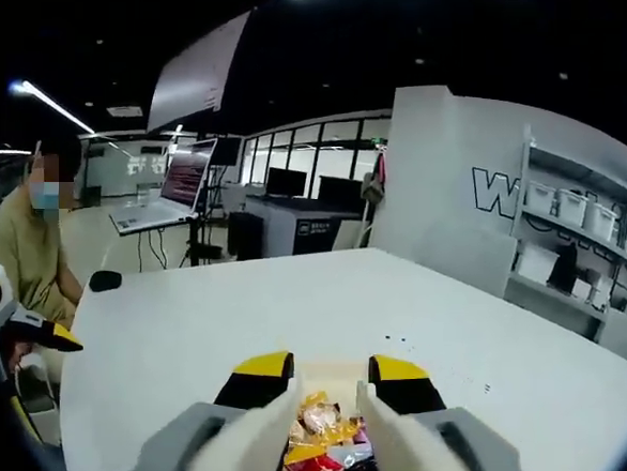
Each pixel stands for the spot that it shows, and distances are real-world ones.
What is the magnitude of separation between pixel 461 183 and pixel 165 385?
2.737 m

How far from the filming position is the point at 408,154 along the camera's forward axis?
2.360 m

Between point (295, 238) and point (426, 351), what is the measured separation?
1955mm

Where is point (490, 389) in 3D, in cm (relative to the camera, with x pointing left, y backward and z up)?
(-31.2, -23.5, -26.7)

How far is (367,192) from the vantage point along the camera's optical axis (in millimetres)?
2546

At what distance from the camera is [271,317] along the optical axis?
16.72 inches

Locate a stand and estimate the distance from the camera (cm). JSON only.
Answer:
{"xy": [194, 238], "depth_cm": 79.6}

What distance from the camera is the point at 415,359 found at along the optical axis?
13.24 inches

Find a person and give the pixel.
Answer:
(21, 253)

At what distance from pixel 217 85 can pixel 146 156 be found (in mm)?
5858

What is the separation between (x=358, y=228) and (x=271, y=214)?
1.050 m

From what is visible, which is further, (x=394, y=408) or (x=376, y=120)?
(x=376, y=120)

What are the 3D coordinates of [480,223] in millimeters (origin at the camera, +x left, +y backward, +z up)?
(-1779, -1937, 168)

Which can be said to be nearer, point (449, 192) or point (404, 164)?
point (449, 192)

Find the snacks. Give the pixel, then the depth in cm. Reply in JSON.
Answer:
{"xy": [320, 419], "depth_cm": 17.9}

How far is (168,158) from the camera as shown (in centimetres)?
474.4

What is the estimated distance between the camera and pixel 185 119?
1.817ft

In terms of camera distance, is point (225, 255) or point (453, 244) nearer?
point (453, 244)

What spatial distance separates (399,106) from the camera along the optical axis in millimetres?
2375

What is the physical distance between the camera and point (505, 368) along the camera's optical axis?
27.8cm
